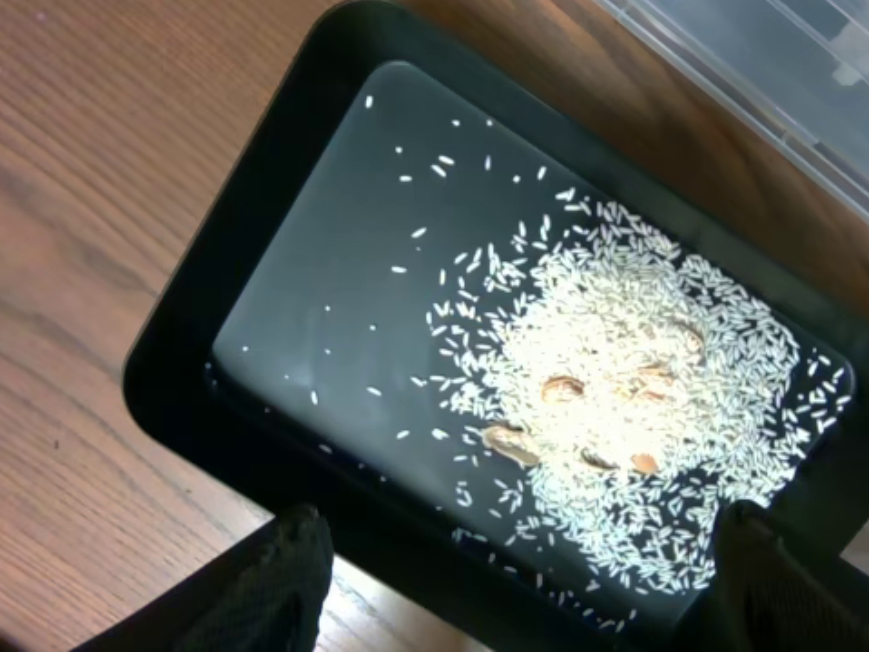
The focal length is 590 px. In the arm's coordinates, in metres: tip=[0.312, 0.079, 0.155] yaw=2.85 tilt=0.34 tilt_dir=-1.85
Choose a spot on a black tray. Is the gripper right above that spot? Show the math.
Black tray: pixel (234, 418)
Where the gripper would land: (515, 360)
Error right in the image ≈ -0.125 m
Error up in the image ≈ -0.028 m
Image right, in the arm's axes = (cos(yaw), sin(yaw)) = (cos(2.85), sin(2.85)) = (-0.958, 0.287)
Image up, in the arm's axes = (-sin(yaw), cos(yaw)) = (-0.287, -0.958)
Move = error right * image right + error up * image up = -0.125 * (-0.958, 0.287) + (-0.028) * (-0.287, -0.958) = (0.128, -0.009) m
Target = tip + move = (0.312, 0.079) + (0.128, -0.009) = (0.440, 0.070) m
Length of the move = sqrt(0.128^2 + (-0.009)^2) = 0.128 m
Lined up (within 0.02 m)? 0.128 >= 0.02, so no
